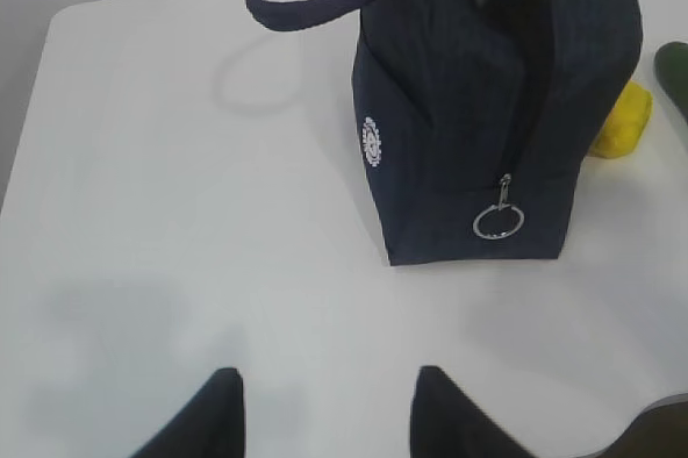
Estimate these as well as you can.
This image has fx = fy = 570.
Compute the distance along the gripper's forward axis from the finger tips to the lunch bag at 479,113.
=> 21.0 cm
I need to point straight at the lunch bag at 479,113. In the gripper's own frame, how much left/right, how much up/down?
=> 8.1 cm right, 3.8 cm up
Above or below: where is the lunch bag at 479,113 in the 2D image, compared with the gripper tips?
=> above
